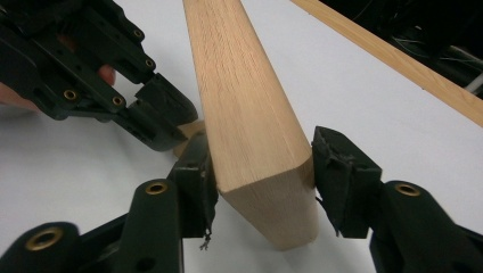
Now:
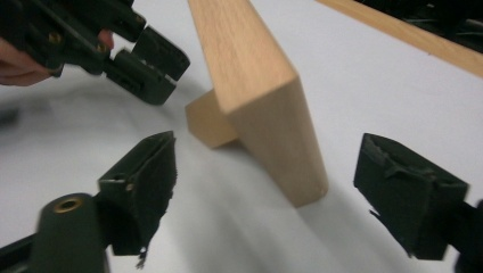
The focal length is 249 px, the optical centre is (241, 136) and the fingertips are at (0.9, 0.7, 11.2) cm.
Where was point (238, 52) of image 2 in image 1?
[242, 110]
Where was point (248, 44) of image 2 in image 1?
[255, 100]
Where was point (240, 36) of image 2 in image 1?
[246, 88]
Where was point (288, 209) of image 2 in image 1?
[275, 252]
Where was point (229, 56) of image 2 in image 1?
[231, 112]
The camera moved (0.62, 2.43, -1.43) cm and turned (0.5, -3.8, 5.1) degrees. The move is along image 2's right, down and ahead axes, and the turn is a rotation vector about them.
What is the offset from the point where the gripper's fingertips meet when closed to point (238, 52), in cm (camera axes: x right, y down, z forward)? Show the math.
Match in image 1: (242, 110)
Lens distortion: small
Without the rotation = (242, 110) rotated by (-0.5, 3.8, -5.1) degrees = (256, 111)
Shift in y = 111 - 52 = 59 px
Pixels from centre = 111 - 136 = -25 px
Depth = (focal length * move down - pixels from centre * move ahead) / shift = (249 * 2.43 - (-25) * (-1.43)) / 59 = (605.07 - 35.75) / 59 = 569.32 / 59 = 9.6 cm
Right of the camera = (x - centre x) * depth / focal length = (238 - 241) * 9.6 / 249 = -0.1 cm
Down from the camera = (y - centre y) * depth / focal length = (52 - 136) * 9.6 / 249 = -3.2 cm
Offset = (right, down, depth) - fingertips = (-0.1, -3.2, 9.6) - (0.9, 0.7, 11.2) = (-1.0, -3.9, -1.6) cm
Between the fingers? no
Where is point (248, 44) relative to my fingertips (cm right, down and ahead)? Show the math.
Match in image 1: (255, 100)
Lens distortion: small
Without the rotation = (255, 100) rotated by (-0.5, 3.8, -5.1) degrees = (268, 100)
Shift in y = 100 - 44 = 56 px
Pixels from centre = 100 - 136 = -36 px
Depth = (focal length * move down - pixels from centre * move ahead) / shift = (249 * 2.43 - (-36) * (-1.43)) / 56 = (605.07 - 51.48) / 56 = 553.59 / 56 = 9.9 cm
Right of the camera = (x - centre x) * depth / focal length = (248 - 241) * 9.9 / 249 = 0.3 cm
Down from the camera = (y - centre y) * depth / focal length = (44 - 136) * 9.9 / 249 = -3.7 cm
Offset = (right, down, depth) - fingertips = (0.3, -3.7, 9.9) - (0.9, 0.7, 11.2) = (-0.6, -4.4, -1.3) cm
Between the fingers? no
